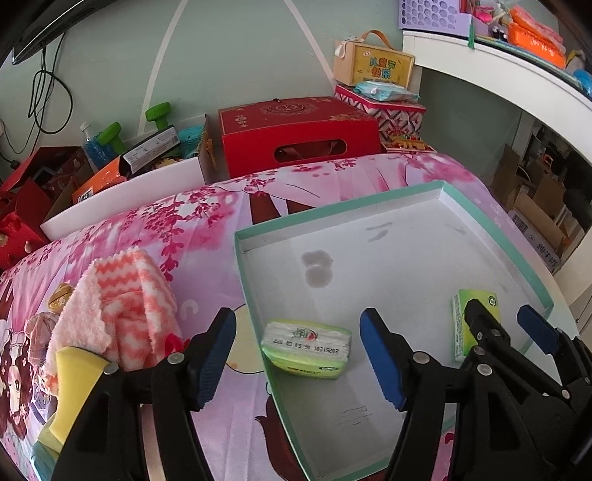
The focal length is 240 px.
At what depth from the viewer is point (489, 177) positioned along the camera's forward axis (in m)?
1.131

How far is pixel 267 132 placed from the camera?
400mm

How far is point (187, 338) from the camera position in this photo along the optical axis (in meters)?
0.180

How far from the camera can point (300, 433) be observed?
124mm

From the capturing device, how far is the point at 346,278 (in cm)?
21.6

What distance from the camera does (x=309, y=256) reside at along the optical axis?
0.779ft

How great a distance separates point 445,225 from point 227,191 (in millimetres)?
301

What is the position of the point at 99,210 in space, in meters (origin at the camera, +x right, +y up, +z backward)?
(-0.357, 0.061, -0.315)

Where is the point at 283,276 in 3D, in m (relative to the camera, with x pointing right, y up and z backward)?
(-0.012, -0.034, -0.223)

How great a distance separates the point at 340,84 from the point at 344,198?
49.2 centimetres

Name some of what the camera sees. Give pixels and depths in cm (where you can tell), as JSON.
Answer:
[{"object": "pink-and-white zigzag cloth", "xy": [121, 306], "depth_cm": 15.1}, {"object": "yellow sponge", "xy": [74, 386]}, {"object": "shallow white tray", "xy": [499, 233]}]

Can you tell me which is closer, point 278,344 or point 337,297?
point 278,344

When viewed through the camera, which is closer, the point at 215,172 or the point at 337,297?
the point at 337,297

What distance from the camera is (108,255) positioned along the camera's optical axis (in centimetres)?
25.0

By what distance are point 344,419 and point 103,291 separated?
22.2cm

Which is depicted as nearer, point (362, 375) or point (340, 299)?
point (362, 375)

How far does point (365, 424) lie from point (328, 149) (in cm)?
45.4

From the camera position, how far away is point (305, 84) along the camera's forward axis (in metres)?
0.572
